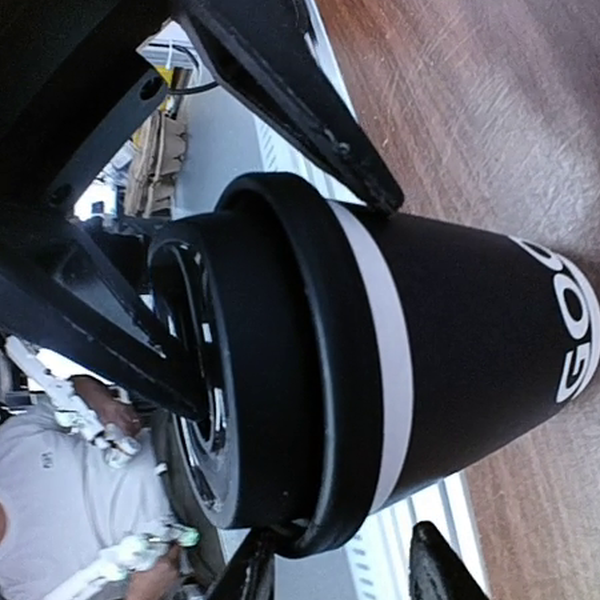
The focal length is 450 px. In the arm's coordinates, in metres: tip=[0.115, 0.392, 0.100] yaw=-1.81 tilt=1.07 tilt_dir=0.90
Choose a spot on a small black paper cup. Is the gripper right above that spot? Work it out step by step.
Small black paper cup: at (478, 318)
Going straight down, the gripper lands at: (574, 446)
Error right in the picture ≈ 0.016 m (measured in the arm's xy plane; from this camera angle, the point appears left of the landing spot)
Error up in the picture ≈ 0.050 m
Picture right, in the arm's axes = (cos(yaw), sin(yaw)) = (cos(-1.81), sin(-1.81)) = (-0.237, -0.972)
Picture up, in the arm's axes = (-sin(yaw), cos(yaw)) = (0.972, -0.237)
Move = error right · picture right + error up · picture up = 0.016 · (-0.237, -0.972) + 0.050 · (0.972, -0.237) = (0.045, -0.027) m
Goal = tip + move = (0.115, 0.392) + (0.045, -0.027) = (0.160, 0.365) m
Distance to move = √(0.045² + (-0.027)²) = 0.052 m
Lined up (within 0.02 m)? 0.052 ≥ 0.02, so no
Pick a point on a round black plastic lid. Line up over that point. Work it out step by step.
Round black plastic lid: at (286, 372)
Going straight down, the gripper lands at: (574, 446)
Error right in the picture ≈ 0.015 m (measured in the arm's xy plane; from this camera angle, the point appears left of the landing spot)
Error up in the picture ≈ 0.045 m
Picture right, in the arm's axes = (cos(yaw), sin(yaw)) = (cos(-1.81), sin(-1.81)) = (-0.237, -0.972)
Picture up, in the arm's axes = (-sin(yaw), cos(yaw)) = (0.972, -0.237)
Move = error right · picture right + error up · picture up = 0.015 · (-0.237, -0.972) + 0.045 · (0.972, -0.237) = (0.040, -0.025) m
Goal = tip + move = (0.115, 0.392) + (0.040, -0.025) = (0.155, 0.367) m
Distance to move = √(0.040² + (-0.025)²) = 0.047 m
Lined up already (within 0.02 m)? 0.047 ≥ 0.02, so no
